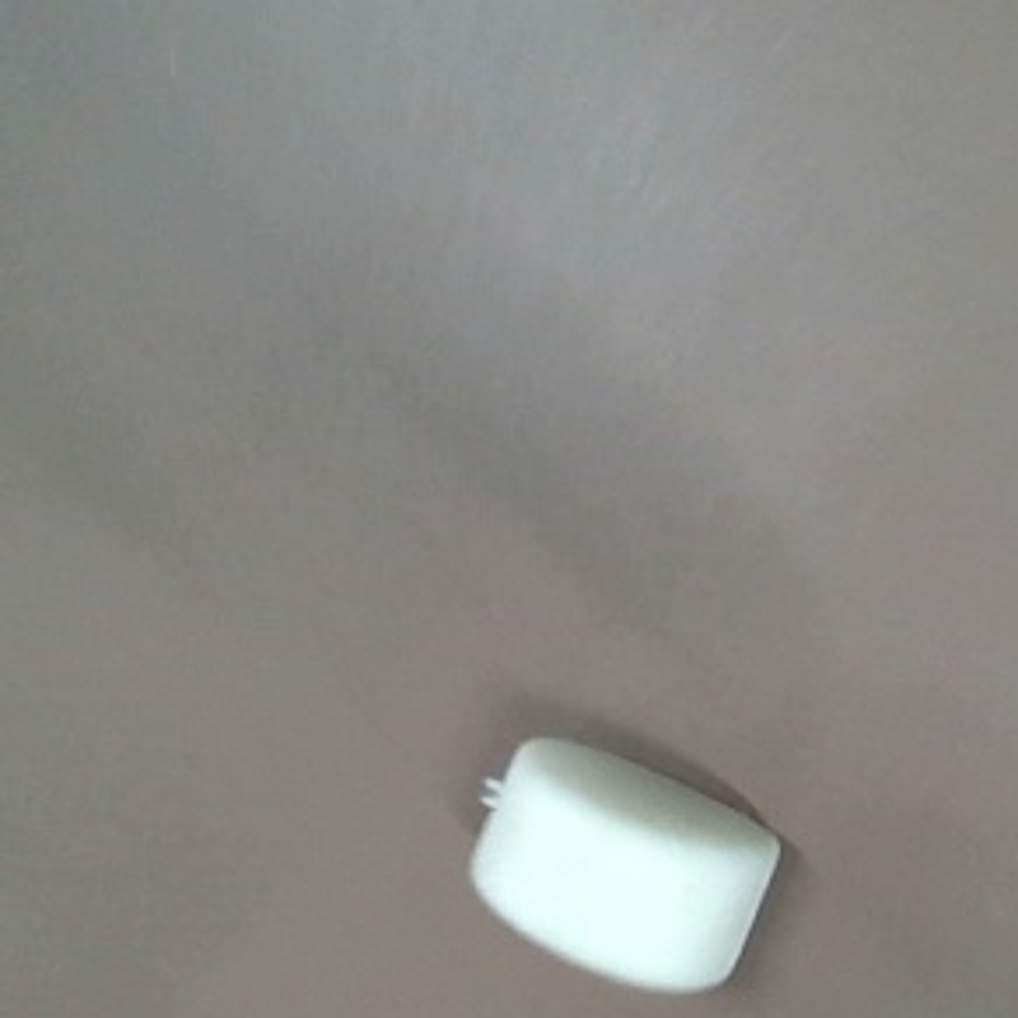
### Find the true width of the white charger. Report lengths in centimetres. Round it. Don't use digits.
Six centimetres

